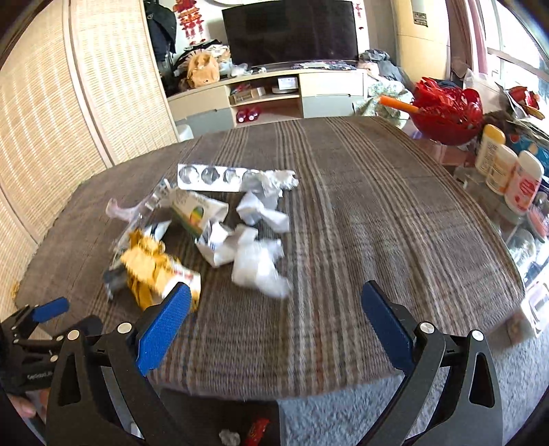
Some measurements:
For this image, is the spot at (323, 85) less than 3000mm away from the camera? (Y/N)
Y
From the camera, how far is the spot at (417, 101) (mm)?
338
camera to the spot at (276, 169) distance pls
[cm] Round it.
31
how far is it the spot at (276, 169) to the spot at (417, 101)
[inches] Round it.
15
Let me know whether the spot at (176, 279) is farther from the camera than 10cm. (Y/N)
Y
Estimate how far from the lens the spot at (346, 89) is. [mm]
1189
